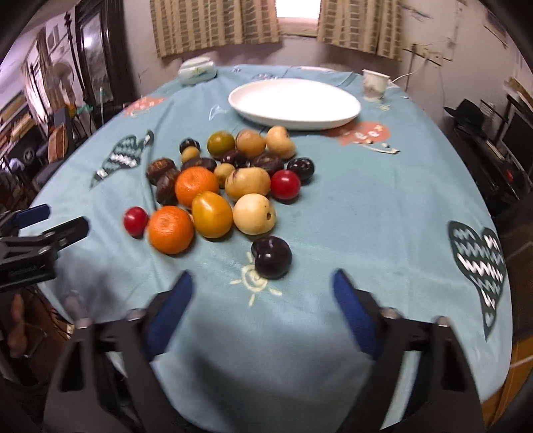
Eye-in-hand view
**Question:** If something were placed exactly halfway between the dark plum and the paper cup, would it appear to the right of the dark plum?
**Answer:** yes

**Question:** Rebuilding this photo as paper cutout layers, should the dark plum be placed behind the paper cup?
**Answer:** no

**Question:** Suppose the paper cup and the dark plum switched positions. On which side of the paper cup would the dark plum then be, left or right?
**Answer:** right

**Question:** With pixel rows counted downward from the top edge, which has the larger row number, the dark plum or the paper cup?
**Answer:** the dark plum

